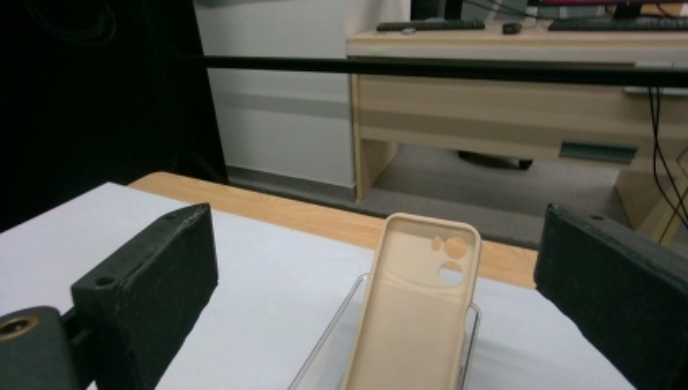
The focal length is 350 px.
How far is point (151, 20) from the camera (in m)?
1.307
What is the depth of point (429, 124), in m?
1.420
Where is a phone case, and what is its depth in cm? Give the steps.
Position in the image: (421, 285)
Opposite edges: (365, 299), (465, 316)
Apparent size = √((465 - 365)² + (316 - 299)²) = 101 px
Actual size ≈ 7.7 cm
Distance from the camera = focal length × actual size / apparent size = 350 × 7.7 / 101 = 26.7 cm
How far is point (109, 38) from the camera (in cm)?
129.4
